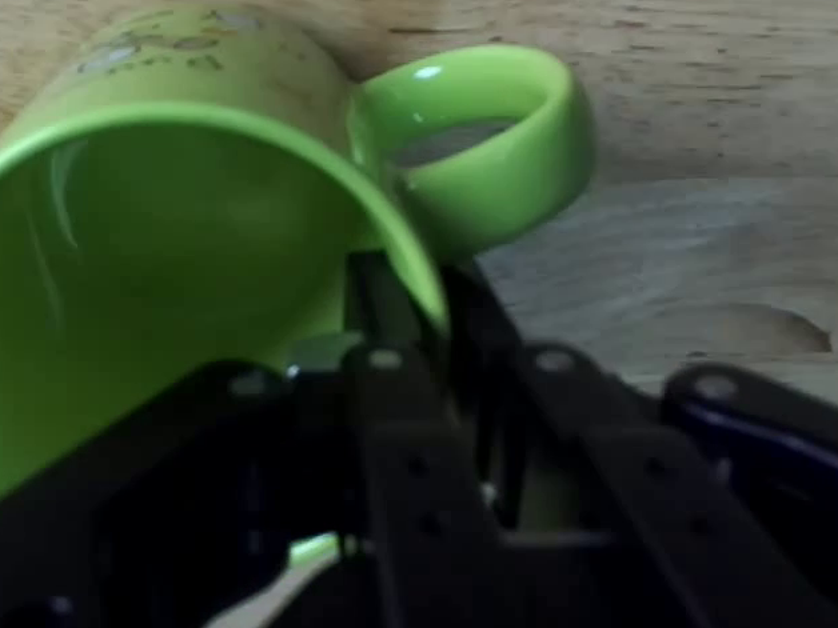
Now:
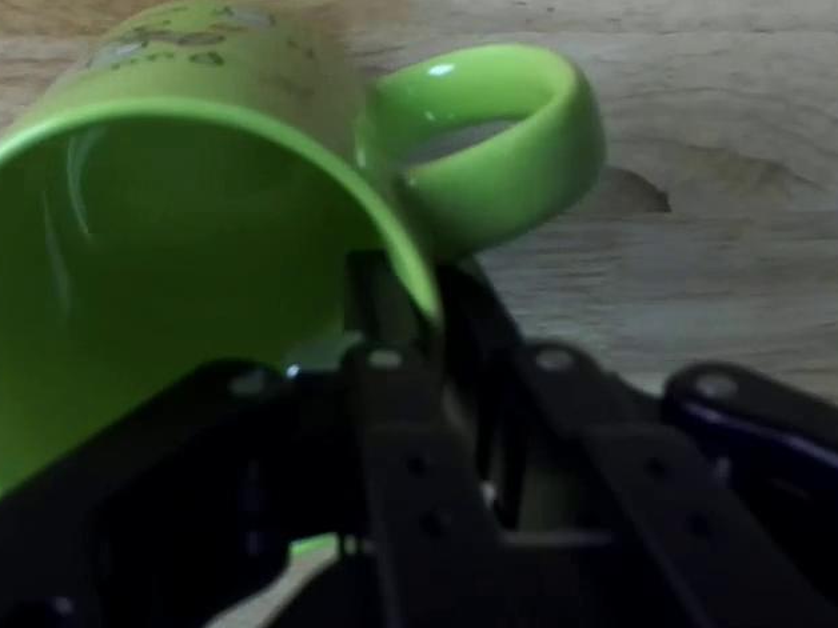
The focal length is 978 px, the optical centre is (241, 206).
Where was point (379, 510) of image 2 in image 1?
on the gripper
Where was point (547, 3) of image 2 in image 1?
[718, 148]
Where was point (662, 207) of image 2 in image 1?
[823, 346]
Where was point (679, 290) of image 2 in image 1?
hidden
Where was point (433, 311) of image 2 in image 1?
on the gripper
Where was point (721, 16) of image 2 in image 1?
out of view
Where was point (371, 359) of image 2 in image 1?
on the gripper
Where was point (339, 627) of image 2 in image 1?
on the gripper
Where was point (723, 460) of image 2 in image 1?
on the gripper
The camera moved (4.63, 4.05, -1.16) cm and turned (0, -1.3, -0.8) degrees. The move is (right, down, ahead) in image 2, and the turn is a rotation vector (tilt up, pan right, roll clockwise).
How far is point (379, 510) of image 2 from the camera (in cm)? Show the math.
In image 1: it moves with the camera, so can't triangulate
Depth by eye ≈ 9.1 cm
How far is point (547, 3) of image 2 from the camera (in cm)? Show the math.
In image 1: (718, 148)
Lens distortion: small
Corrected for the turn = (718, 148) rotated by (0, 1.3, 0.8) degrees = (747, 154)
Shift in x = 747 − 547 = 200 px
Pixels from centre = 747 − 241 = 506 px
Depth = (focal length × move right − pixels from centre × move ahead) / shift = (978 × 4.63 − 506 × (-1.16)) / 200 = (4528.14 − (-586.96)) / 200 = 5115.1 / 200 = 25.6 cm
